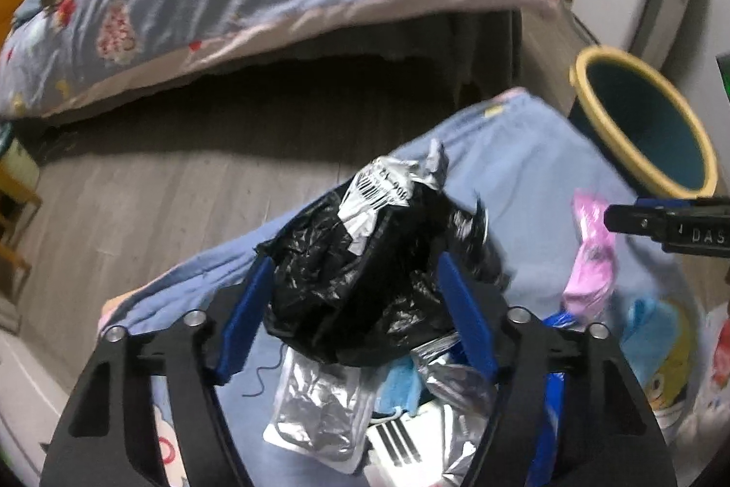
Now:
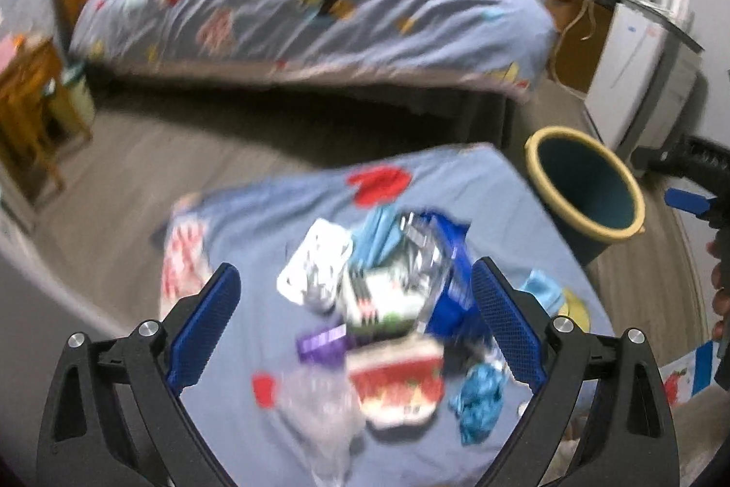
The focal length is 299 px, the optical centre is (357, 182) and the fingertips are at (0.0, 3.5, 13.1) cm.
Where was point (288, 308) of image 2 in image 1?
[294, 468]
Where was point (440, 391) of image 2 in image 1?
out of view
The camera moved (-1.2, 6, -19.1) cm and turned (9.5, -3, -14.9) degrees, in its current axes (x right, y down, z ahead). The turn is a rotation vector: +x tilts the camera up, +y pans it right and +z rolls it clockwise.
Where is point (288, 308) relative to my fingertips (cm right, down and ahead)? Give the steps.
Match in image 1: (294, 468)
Lens distortion: too large to triangulate
Depth by eye ≈ 29.0 cm
Right of the camera ≈ -7.3 cm
Down from the camera ≈ 13.3 cm
From the fingertips = (right, down, depth) − fingertips = (-7.3, 13.3, 29.0) − (0.0, 3.5, 13.1) = (-7.3, 9.8, 15.9) cm
Would closing now pinch that exact spot? no
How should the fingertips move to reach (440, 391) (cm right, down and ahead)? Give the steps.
Match in image 1: out of view, so can't triangulate
Depth by eye ≈ 19.6 cm
Right of the camera ≈ 6.9 cm
Down from the camera ≈ 17.3 cm
From the fingertips = (right, down, depth) − fingertips = (6.9, 17.3, 19.6) − (0.0, 3.5, 13.1) = (6.9, 13.8, 6.5) cm
Would closing now pinch that exact spot? no
